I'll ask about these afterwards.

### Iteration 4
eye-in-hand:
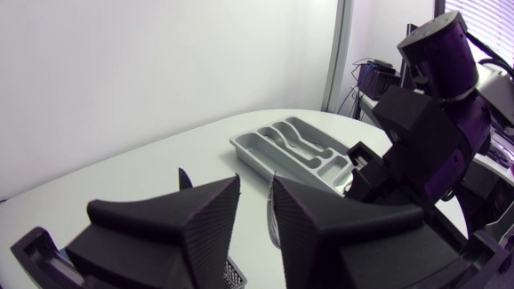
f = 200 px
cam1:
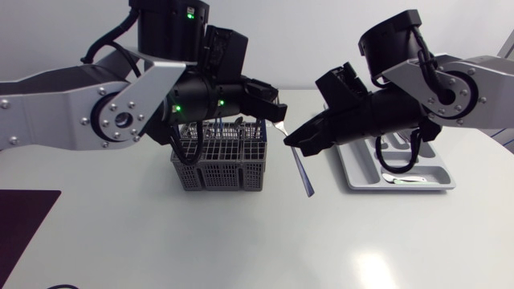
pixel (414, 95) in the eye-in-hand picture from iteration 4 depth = 9cm

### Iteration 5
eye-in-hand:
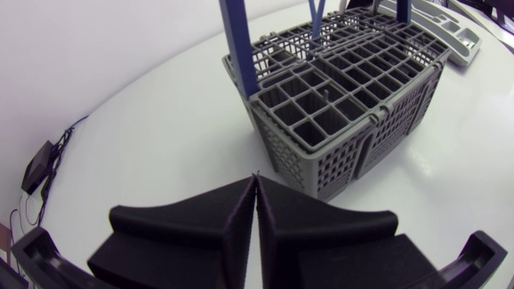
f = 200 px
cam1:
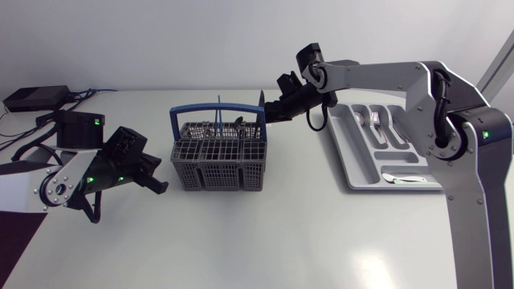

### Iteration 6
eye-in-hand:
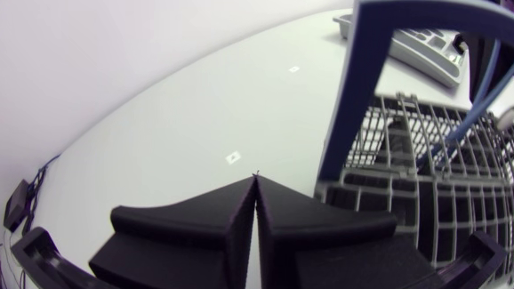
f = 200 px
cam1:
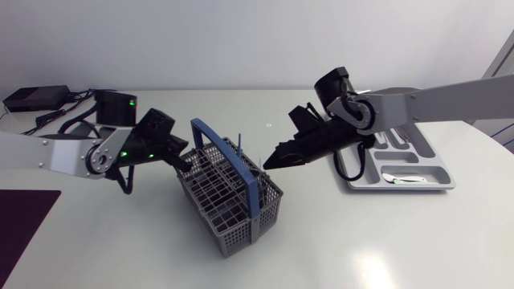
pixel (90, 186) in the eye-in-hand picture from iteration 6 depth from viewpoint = 30cm
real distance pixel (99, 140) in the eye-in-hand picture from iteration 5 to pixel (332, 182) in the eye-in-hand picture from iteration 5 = 51cm
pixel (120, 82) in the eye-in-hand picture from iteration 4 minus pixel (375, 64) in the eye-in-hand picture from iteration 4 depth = -62cm
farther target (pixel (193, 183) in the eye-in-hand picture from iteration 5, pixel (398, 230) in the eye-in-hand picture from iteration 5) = pixel (193, 183) in the eye-in-hand picture from iteration 5
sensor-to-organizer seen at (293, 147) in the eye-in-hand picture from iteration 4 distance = 65cm
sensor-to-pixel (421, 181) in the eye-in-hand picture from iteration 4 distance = 10cm
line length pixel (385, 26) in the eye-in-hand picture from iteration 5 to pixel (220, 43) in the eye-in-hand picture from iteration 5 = 43cm
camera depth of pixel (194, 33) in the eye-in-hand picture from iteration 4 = 56cm
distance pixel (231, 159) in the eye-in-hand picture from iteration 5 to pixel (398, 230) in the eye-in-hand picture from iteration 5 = 22cm
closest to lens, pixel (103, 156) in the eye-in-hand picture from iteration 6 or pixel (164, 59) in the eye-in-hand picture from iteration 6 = pixel (103, 156) in the eye-in-hand picture from iteration 6
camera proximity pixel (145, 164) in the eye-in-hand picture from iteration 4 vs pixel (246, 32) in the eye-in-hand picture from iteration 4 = pixel (145, 164) in the eye-in-hand picture from iteration 4
